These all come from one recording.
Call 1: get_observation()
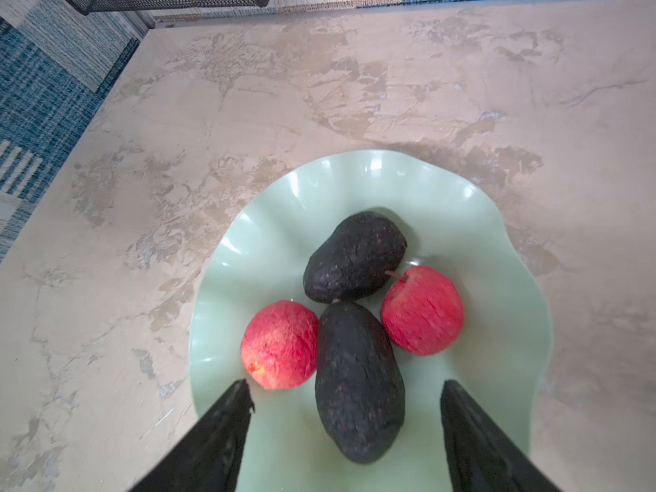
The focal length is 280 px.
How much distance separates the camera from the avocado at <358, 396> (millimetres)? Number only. 161
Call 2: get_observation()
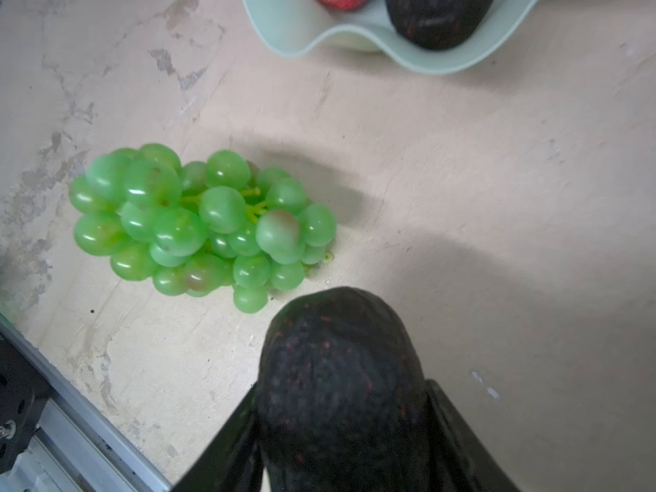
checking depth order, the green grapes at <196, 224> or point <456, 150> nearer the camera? green grapes at <196, 224>
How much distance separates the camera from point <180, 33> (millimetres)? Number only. 246
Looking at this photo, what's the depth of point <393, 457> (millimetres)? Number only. 66
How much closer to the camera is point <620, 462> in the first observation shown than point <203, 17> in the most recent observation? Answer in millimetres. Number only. 82
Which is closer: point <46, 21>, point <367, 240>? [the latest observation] point <367, 240>
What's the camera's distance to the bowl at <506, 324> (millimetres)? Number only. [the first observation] 158
